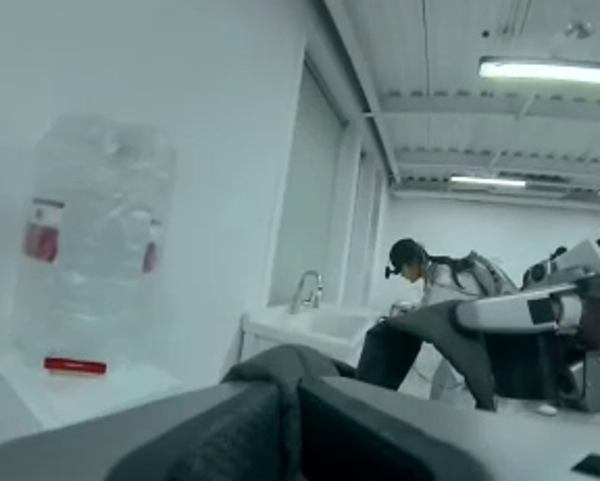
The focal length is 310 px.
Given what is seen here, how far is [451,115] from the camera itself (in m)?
3.01

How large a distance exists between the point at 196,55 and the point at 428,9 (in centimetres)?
181.5

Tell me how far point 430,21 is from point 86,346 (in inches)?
103.91

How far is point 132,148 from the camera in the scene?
1.611ft

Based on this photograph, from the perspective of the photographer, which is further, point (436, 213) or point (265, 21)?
point (436, 213)

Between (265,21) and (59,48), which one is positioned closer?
(59,48)

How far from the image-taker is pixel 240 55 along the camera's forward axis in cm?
112.8

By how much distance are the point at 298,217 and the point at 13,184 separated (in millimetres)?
1848

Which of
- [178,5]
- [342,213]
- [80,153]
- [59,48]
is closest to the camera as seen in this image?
[80,153]

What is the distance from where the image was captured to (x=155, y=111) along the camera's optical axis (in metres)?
0.80

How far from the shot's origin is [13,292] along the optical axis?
50.6cm

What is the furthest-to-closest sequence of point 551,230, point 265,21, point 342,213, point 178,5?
point 551,230
point 342,213
point 265,21
point 178,5

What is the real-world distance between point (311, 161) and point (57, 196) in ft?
6.95

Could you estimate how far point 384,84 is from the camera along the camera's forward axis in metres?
2.90

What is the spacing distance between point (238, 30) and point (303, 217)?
1452 mm

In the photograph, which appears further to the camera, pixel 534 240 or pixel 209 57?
pixel 534 240

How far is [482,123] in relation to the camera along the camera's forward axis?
331.3 centimetres

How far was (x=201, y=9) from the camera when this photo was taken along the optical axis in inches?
34.41

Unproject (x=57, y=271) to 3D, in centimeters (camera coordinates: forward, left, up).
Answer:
(40.9, 37.3, -5.5)

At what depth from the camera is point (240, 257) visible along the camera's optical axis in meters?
1.31

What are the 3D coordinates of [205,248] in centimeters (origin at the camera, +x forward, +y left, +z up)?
(109.3, 33.9, -3.3)

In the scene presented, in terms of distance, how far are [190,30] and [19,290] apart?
905 millimetres

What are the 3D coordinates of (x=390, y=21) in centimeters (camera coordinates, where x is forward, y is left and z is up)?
(198.5, -70.0, 161.9)
